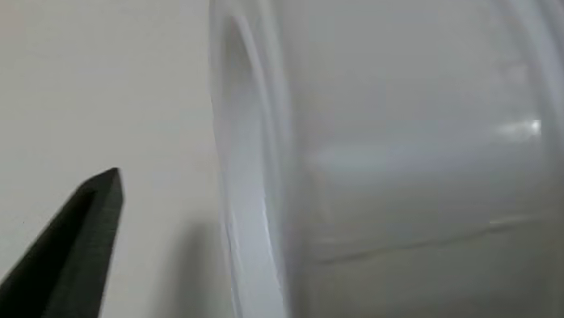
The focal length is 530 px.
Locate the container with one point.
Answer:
(409, 196)

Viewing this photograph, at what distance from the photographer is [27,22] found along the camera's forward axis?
267 mm

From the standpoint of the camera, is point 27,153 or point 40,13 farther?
point 40,13

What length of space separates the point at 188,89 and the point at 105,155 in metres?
0.056

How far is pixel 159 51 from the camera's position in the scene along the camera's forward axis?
0.270 meters

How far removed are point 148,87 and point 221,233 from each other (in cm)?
9.2

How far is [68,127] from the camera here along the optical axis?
0.737 feet

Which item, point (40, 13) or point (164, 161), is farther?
point (40, 13)

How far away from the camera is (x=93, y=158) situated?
21.5 cm

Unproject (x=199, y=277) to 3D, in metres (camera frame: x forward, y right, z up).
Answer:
(0.183, -0.030, -0.042)

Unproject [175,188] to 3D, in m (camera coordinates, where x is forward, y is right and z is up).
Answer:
(0.210, -0.043, -0.012)

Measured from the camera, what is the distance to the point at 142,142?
0.226 meters

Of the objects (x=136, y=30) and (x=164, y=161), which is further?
(x=136, y=30)

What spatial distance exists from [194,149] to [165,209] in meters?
0.035

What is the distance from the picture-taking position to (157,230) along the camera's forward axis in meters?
0.195

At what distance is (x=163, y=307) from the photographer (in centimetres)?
17.3

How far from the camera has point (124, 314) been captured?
6.63 inches

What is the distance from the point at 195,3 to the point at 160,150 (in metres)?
0.112
